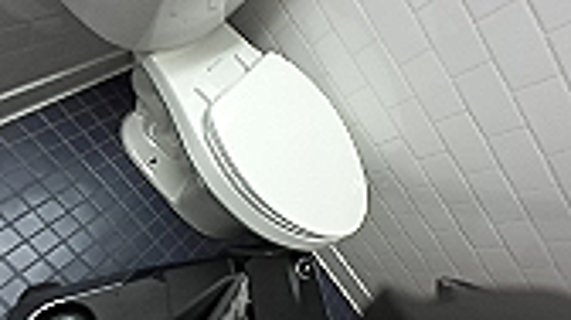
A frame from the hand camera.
The span of the lid at (277, 131) from edge to edge is 16.4 inches.
The estimated depth of the lid at (277, 131) from the camera is 25.0 inches.
